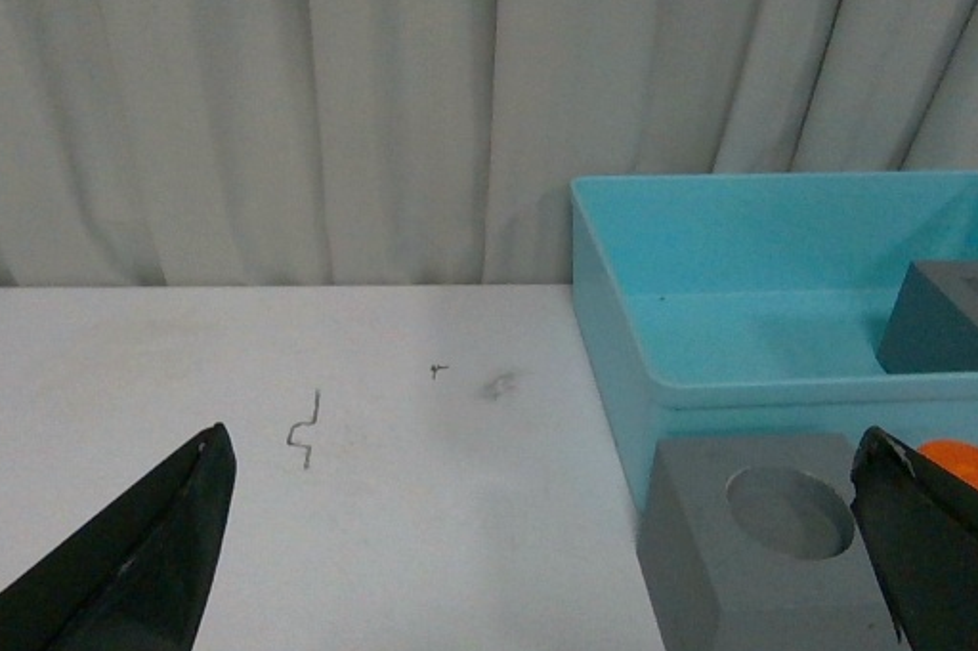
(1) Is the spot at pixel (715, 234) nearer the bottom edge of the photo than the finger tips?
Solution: No.
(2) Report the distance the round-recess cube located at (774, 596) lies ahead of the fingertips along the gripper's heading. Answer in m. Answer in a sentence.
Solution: The forward distance from the fingertips along the gripper's axis to the round-recess cube located at (774, 596) is 0.107 m.
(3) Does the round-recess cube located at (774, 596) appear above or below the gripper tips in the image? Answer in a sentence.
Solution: The round-recess cube located at (774, 596) appears below the gripper tips in the image.
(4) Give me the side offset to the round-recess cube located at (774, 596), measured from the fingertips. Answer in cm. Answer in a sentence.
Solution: Lining my fingers up with the round-recess cube located at (774, 596) takes a sideways move of 10.9 cm right.
